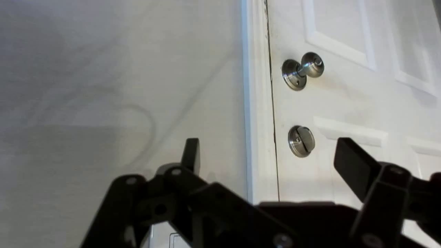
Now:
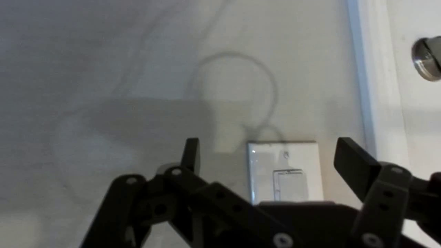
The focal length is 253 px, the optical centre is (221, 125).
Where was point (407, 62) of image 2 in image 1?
[283, 142]
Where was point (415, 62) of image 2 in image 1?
[289, 142]
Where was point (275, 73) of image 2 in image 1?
[181, 150]
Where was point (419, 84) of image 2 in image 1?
[291, 159]
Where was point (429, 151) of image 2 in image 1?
hidden
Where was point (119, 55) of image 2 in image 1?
[44, 132]
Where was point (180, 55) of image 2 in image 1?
[102, 134]
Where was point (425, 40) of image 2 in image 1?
[297, 127]
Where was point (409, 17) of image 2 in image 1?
[287, 109]
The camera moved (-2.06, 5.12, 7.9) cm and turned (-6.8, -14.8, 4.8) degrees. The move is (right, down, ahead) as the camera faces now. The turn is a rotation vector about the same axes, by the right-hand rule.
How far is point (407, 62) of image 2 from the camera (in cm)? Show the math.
Match in image 1: (283, 142)
Lens distortion: small
Without the rotation = (283, 142) rotated by (6.8, 14.8, -4.8) degrees = (359, 103)
Parallax in x = 359 - 407 = -48 px
Pixels from centre = 359 - 221 = 138 px
Depth = (focal length * move right - pixels from centre * move ahead) / parallax = (253 * (-2.06) - 138 * 7.9) / (-48) = (-521.18 - 1090.2) / (-48) = -1611.38 / (-48) = 33.6 cm
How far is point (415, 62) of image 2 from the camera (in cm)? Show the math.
Match in image 1: (289, 142)
Lens distortion: small
Without the rotation = (289, 142) rotated by (6.8, 14.8, -4.8) degrees = (366, 103)
Parallax in x = 366 - 415 = -49 px
Pixels from centre = 366 - 221 = 145 px
Depth = (focal length * move right - pixels from centre * move ahead) / parallax = (253 * (-2.06) - 145 * 7.9) / (-49) = (-521.18 - 1145.5) / (-49) = -1666.68 / (-49) = 34.0 cm
